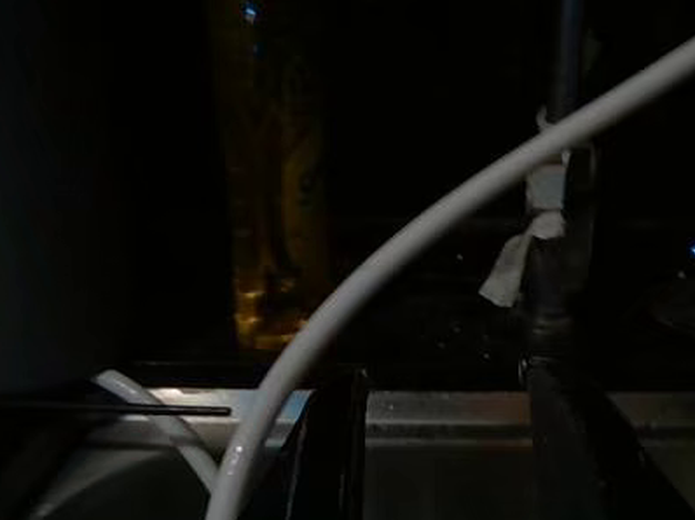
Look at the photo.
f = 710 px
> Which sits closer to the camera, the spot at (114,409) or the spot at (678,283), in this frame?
The spot at (114,409) is closest.
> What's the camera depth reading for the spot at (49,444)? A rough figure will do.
The camera is 0.35 meters from the spot at (49,444).
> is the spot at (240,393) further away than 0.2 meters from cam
Yes
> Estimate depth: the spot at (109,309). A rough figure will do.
Maybe 0.40 meters.
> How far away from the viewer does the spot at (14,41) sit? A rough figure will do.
Somewhere near 0.33 meters.
